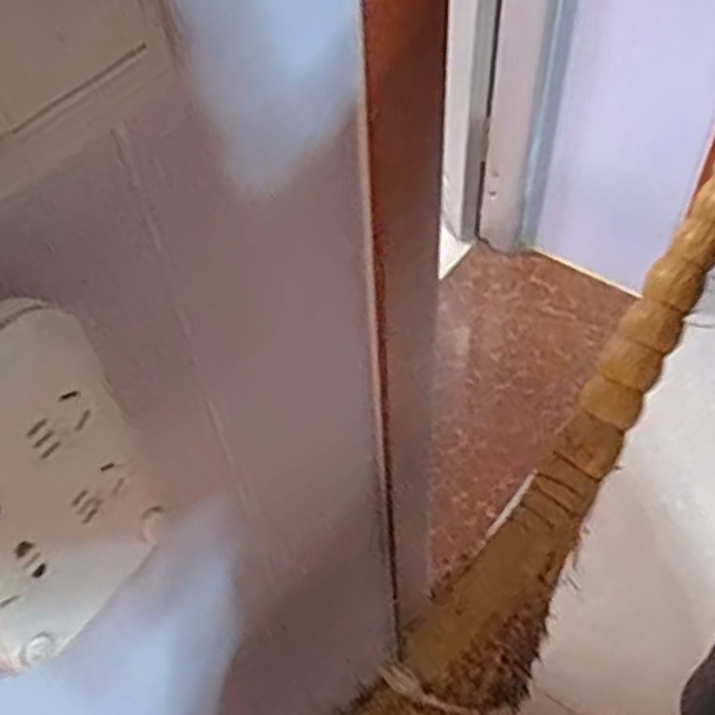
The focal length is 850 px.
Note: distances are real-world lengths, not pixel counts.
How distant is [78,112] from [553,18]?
1.190 meters

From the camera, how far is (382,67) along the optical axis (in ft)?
1.317

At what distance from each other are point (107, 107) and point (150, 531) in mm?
163

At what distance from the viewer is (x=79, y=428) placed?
0.900 feet

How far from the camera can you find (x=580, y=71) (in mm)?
1390

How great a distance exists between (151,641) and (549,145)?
1204 mm

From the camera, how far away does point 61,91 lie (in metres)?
0.259

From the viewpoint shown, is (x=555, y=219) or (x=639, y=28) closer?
(x=639, y=28)

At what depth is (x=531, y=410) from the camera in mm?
1383

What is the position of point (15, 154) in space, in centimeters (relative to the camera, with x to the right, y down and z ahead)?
(-10.3, -6.1, 25.5)

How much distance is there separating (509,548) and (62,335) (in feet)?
1.321

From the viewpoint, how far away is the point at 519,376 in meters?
1.431

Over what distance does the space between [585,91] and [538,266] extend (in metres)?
0.316

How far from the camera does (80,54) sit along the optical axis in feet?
0.847

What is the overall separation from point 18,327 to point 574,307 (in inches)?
54.24

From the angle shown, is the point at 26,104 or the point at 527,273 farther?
the point at 527,273

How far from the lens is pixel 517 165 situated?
1.523 meters

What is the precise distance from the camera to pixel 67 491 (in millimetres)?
282

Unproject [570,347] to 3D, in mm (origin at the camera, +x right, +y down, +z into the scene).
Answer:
(366, -14, 1472)

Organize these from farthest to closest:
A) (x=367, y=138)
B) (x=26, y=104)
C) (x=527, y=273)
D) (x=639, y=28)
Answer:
(x=527, y=273), (x=639, y=28), (x=367, y=138), (x=26, y=104)

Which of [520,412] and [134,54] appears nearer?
[134,54]

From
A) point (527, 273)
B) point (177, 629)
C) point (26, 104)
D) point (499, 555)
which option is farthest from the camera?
point (527, 273)

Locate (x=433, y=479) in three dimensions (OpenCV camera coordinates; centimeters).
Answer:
(11.9, 19.3, 132.1)
